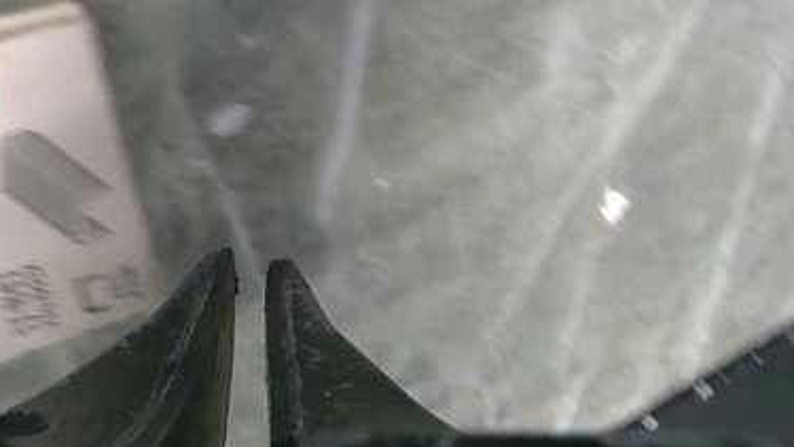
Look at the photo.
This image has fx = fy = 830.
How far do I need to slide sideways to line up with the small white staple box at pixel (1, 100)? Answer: Probably 3.7 cm left.
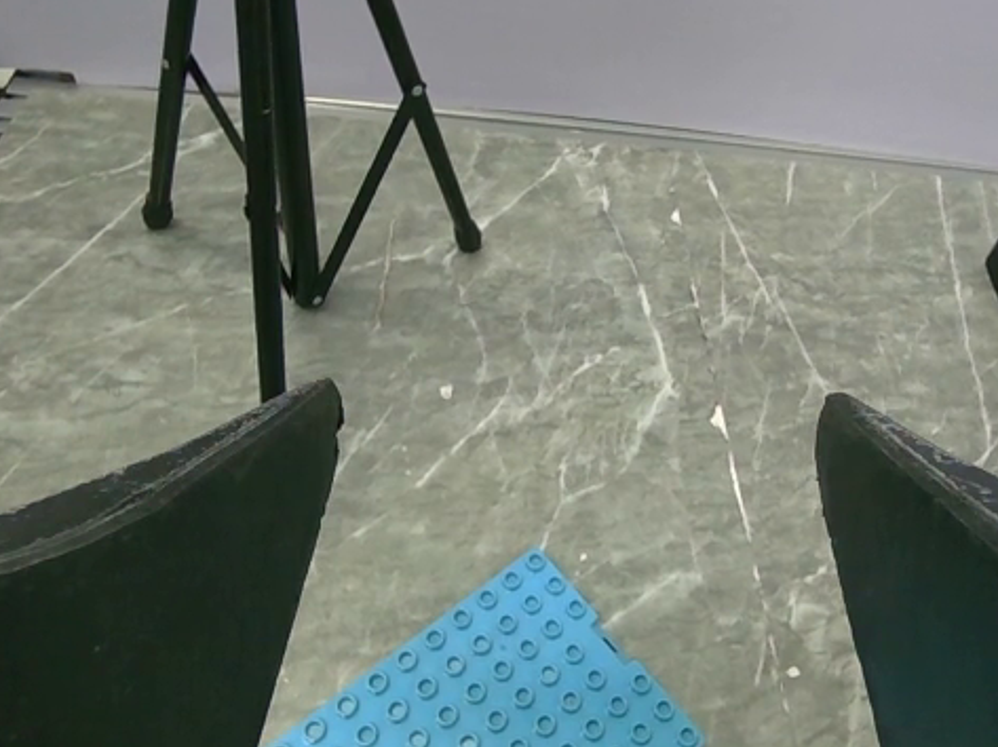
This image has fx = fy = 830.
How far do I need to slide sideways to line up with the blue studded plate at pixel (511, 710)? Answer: Probably 4.0 cm left.
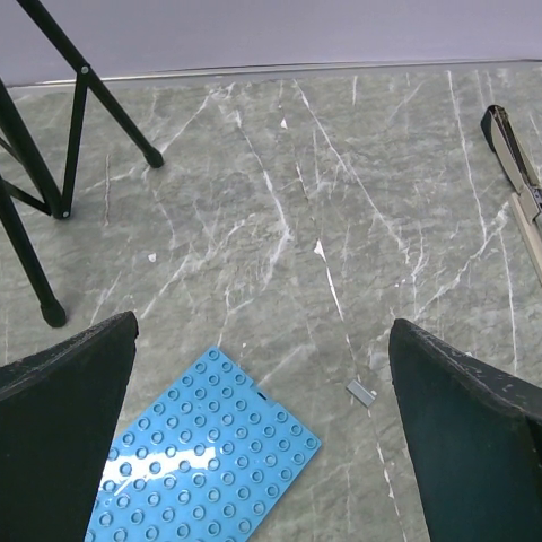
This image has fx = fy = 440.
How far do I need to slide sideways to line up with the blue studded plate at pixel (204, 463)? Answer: Probably 5.4 cm left.
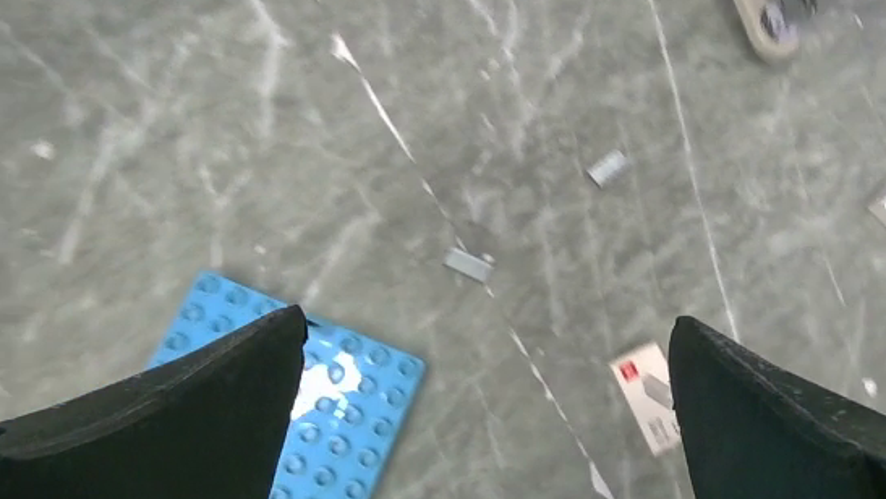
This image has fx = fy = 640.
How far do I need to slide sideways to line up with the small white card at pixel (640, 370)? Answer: Probably 7.6 cm right.
